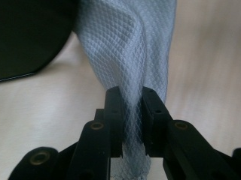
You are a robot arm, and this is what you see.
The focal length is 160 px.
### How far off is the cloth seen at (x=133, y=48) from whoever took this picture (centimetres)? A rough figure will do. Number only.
8

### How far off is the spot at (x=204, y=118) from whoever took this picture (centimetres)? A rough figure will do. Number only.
15

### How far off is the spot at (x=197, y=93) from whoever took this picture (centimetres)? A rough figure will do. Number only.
15

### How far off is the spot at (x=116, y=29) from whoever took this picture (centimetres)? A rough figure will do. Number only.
8

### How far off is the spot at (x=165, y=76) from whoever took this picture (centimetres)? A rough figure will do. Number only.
11

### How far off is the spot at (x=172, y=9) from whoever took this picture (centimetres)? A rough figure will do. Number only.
10

